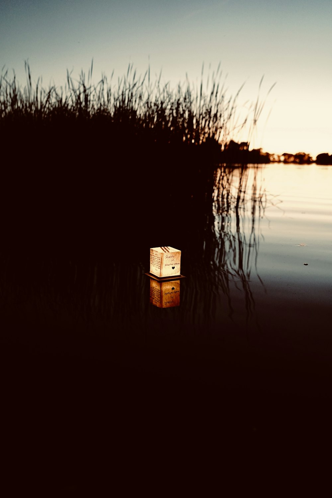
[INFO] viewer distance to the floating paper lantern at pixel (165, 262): 375.8 cm
